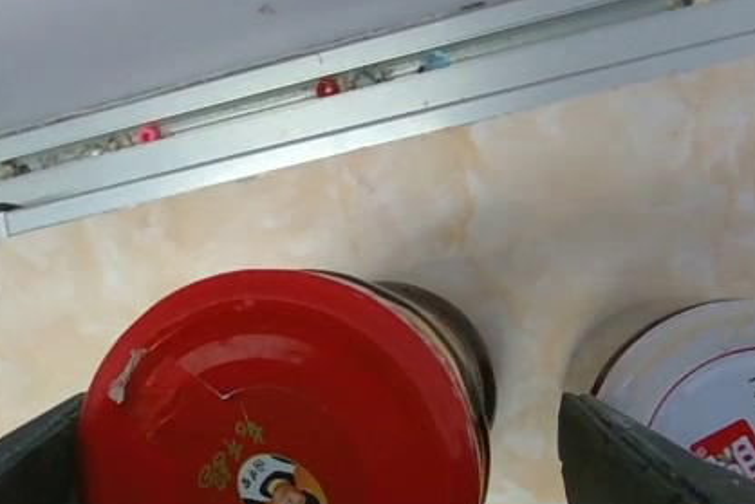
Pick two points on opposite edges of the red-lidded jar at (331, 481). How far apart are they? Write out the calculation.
Physical size: about 6.4 cm
Opposite edges: (79, 461), (482, 494)
Apparent size = sqrt((482 - 79)^2 + (494 - 461)^2) = 404 px
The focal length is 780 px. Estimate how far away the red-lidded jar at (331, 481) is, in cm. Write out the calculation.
Depth = focal length * physical size / apparent size = 780 * 6.4 / 404 = 12.4 cm
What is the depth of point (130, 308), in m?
0.271
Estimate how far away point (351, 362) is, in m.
0.116
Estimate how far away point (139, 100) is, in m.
0.320
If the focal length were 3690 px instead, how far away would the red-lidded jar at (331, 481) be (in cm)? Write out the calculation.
Depth = focal length * physical size / apparent size = 3690 * 6.4 / 404 = 58.5 cm
